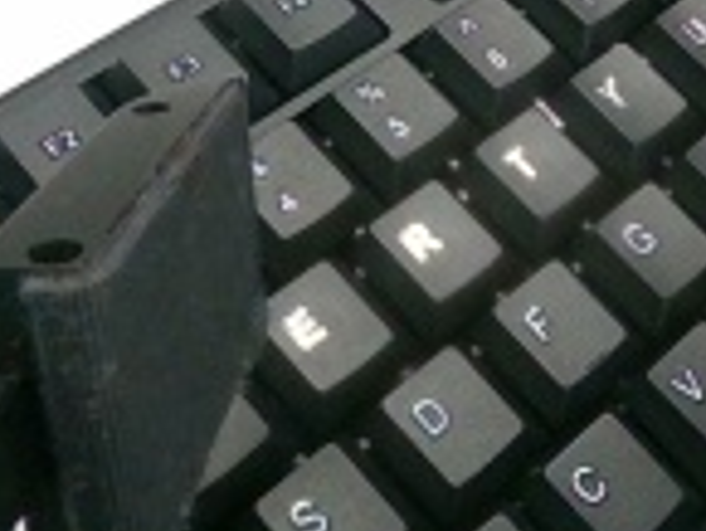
[request] Pixel x=586, y=56: how much farther than pixel x=401, y=445?
[reply] 0.028 m
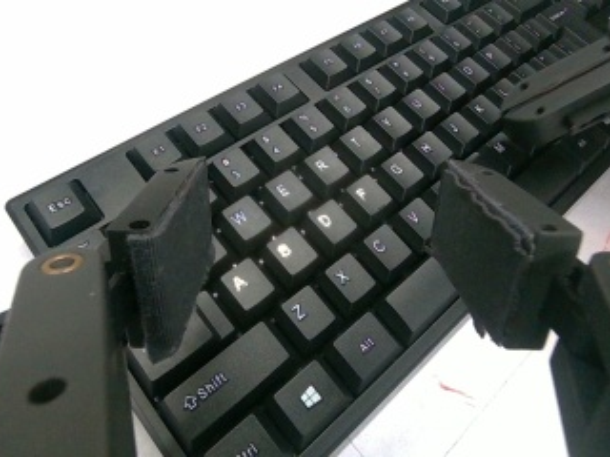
[request] Pixel x=557, y=183: how much farther than pixel x=84, y=189?
[reply] 0.032 m
